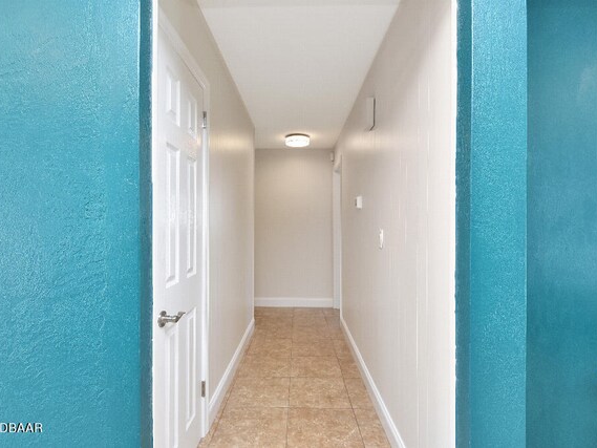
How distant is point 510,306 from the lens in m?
1.07

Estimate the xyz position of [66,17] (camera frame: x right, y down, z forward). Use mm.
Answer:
(-667, -594, 1061)

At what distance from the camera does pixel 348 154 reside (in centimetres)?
396

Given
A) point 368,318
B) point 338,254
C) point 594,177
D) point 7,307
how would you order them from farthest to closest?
point 338,254 → point 368,318 → point 594,177 → point 7,307

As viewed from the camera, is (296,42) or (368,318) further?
(368,318)

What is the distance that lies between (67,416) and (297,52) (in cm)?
233

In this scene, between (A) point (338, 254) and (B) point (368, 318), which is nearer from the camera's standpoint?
(B) point (368, 318)

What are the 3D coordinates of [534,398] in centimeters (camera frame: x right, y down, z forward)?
(85, 63, 137)

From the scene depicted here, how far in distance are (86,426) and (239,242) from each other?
2408mm

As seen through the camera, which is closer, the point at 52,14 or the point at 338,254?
the point at 52,14

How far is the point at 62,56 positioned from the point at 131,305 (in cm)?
74

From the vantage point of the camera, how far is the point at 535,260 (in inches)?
53.2

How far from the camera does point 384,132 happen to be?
2.29 metres

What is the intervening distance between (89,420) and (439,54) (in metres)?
1.64

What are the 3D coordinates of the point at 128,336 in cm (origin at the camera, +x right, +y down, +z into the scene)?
(-48, 31, 104)

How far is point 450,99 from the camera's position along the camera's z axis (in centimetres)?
127

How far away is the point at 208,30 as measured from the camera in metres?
2.20

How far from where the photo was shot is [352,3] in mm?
1920

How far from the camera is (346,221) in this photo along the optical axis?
13.8 ft

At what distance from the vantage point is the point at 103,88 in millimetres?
1048

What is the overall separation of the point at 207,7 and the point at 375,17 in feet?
3.01

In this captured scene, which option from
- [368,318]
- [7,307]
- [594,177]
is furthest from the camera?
[368,318]

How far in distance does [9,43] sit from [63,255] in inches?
24.8
